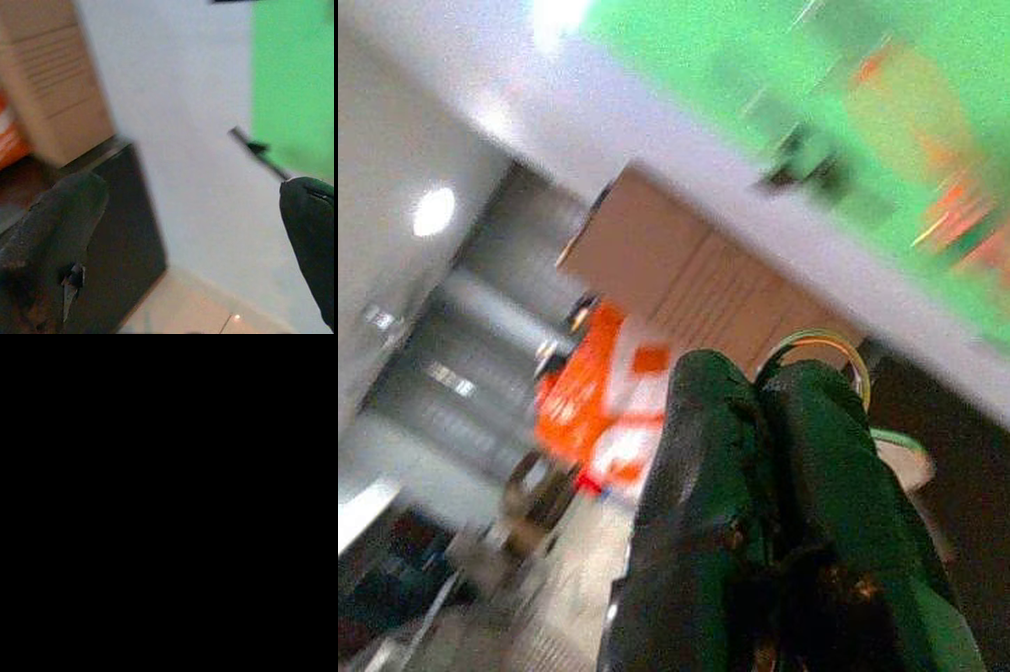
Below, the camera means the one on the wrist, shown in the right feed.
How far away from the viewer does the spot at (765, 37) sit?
19.7 centimetres.
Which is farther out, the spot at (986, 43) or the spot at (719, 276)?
The spot at (719, 276).
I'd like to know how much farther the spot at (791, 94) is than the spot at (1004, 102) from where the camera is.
8.5 centimetres.
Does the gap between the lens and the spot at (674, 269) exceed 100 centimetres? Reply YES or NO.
NO.
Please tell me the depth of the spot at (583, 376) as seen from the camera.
88.4 centimetres.
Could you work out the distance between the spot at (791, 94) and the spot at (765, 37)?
3.4 centimetres.
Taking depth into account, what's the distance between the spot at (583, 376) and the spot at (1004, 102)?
78.6 centimetres.
